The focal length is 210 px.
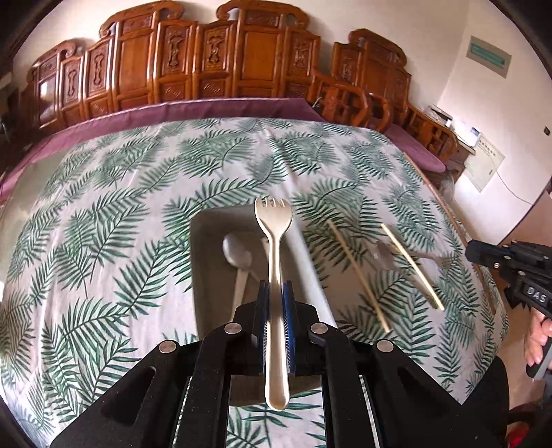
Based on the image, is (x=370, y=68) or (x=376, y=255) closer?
(x=376, y=255)

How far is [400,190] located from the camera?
0.444 metres

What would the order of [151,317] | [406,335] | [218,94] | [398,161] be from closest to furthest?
1. [151,317]
2. [406,335]
3. [398,161]
4. [218,94]

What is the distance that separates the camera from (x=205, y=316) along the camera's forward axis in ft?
0.679

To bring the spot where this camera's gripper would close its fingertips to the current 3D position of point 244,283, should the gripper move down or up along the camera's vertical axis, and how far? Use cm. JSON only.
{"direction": "down", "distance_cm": 2.1}

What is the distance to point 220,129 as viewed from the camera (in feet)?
1.541

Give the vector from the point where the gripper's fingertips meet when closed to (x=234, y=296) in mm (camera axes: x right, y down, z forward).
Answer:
(-45, 33, 94)

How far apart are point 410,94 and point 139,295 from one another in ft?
6.573

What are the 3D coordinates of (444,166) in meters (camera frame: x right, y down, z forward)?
(1.034, -0.417, 0.943)

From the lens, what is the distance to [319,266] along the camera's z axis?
27.8 cm

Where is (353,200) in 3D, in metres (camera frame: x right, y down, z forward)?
(0.148, -0.066, 0.380)

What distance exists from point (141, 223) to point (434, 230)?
1.871 feet

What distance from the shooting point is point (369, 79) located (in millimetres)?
1031

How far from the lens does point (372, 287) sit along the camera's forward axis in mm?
270

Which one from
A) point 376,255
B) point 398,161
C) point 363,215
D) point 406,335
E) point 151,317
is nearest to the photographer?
point 151,317

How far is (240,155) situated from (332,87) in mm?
780

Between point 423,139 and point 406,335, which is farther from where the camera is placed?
point 423,139

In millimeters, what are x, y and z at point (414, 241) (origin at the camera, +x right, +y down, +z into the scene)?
(266, 13, 344)

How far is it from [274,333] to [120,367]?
0.635 ft

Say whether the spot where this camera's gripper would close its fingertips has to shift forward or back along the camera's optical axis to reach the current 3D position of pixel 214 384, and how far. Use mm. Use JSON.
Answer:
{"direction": "back", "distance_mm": 81}

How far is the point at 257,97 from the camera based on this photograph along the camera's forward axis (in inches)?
39.81

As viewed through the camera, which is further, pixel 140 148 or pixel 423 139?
pixel 423 139

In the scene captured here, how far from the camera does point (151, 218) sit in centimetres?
27.8

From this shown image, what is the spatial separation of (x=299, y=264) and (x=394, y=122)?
1608mm

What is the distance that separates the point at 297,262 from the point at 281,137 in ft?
1.182

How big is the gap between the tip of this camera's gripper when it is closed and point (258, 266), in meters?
0.130

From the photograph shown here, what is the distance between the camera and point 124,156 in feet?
1.187
